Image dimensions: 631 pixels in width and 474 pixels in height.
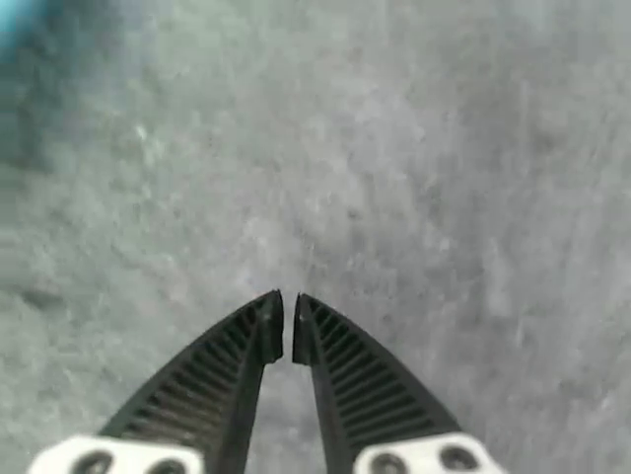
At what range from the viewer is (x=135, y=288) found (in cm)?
14.5

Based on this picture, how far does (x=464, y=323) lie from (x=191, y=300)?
0.098 meters

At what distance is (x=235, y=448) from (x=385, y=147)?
0.111 m

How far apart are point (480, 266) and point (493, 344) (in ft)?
0.097

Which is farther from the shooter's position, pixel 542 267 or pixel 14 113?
pixel 542 267

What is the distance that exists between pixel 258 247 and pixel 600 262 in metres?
0.133

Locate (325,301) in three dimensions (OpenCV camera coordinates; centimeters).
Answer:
(0.0, 2.3, 15.6)

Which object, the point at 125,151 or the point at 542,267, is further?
the point at 542,267

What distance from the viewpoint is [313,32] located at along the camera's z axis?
156 millimetres

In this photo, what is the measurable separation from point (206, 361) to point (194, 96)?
0.298 ft

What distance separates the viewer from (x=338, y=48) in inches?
6.21

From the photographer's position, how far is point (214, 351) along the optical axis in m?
0.104

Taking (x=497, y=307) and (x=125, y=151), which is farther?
(x=497, y=307)

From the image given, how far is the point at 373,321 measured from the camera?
0.159m

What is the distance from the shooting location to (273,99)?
153mm

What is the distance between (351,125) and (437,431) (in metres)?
0.107

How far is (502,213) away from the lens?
16.8 centimetres

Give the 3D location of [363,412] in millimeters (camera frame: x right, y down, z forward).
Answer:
(8, 35, 89)

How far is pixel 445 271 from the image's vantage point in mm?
164

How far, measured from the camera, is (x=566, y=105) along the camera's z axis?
0.172 metres

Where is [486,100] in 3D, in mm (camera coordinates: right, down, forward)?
(60, -51, 167)
